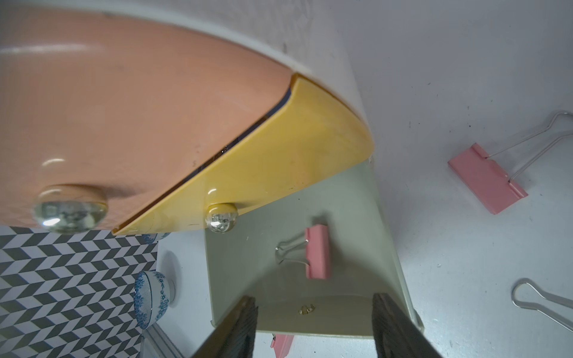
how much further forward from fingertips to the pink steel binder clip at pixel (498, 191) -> About 0.075 m.
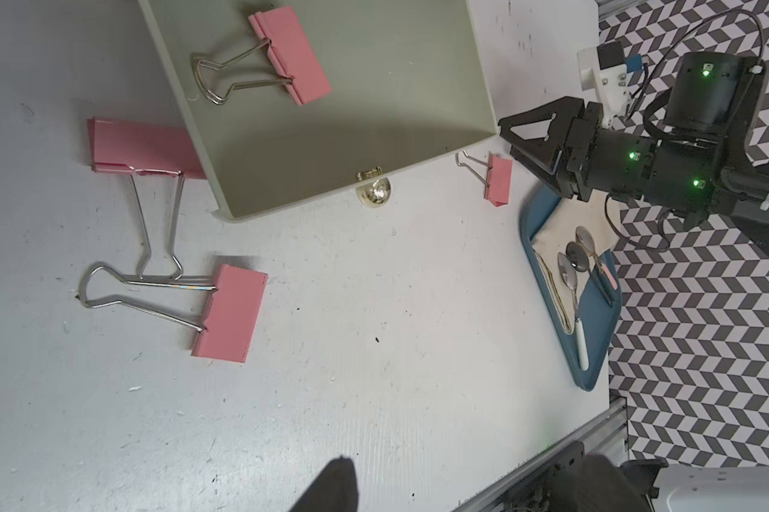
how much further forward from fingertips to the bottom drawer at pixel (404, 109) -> About 0.253 m.
